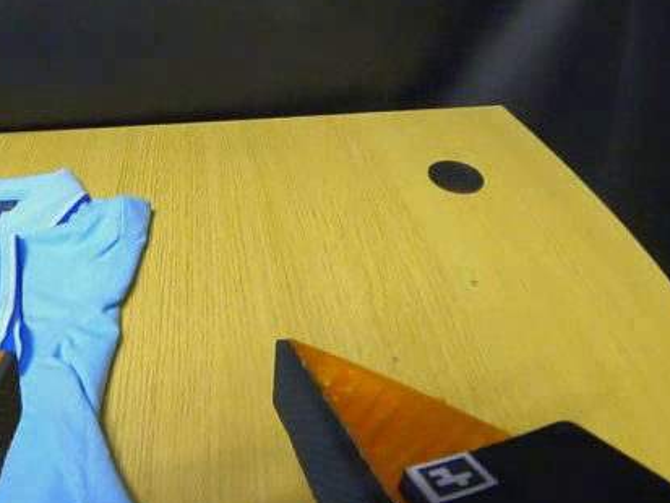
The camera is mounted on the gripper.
The distance between the camera and the point at 283,224 comes out to 16.7 in.
The distance between the camera and the point at 466,257 comes out to 16.2 in.
The distance between the camera and the point at 244,109 comes out to 21.4 in.
The distance between the camera and the point at 122,429 comes out to 10.3 in.
The distance between the camera and the point at 12,273 comes out to 12.7 in.
The distance between the camera and the point at 510,180 comes out to 19.7 in.
